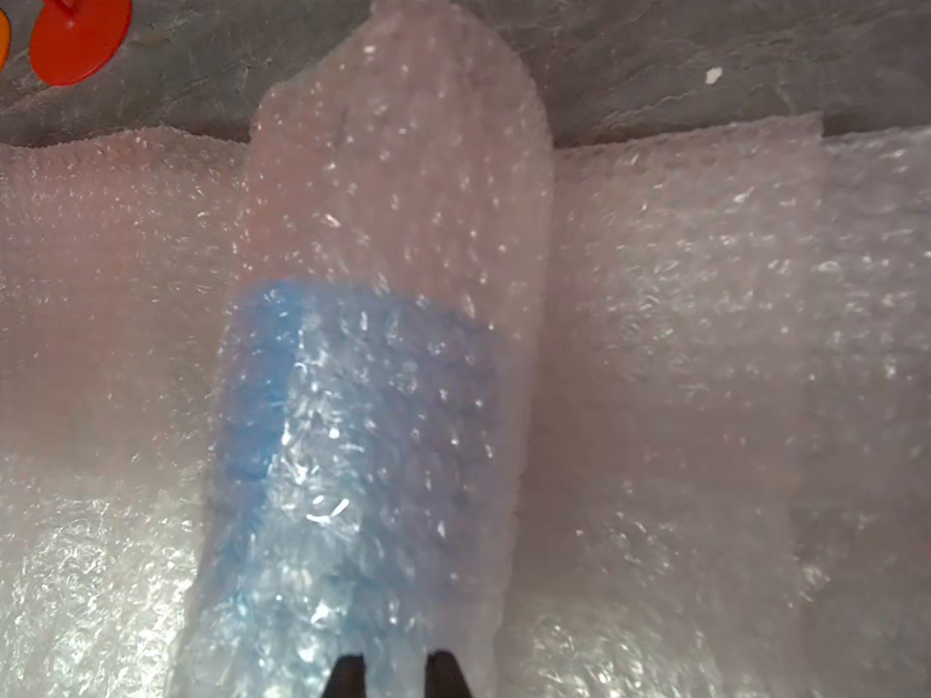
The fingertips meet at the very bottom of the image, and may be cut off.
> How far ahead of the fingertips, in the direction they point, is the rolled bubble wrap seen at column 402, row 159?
0.08 meters
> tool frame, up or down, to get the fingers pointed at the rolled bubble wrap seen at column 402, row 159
up
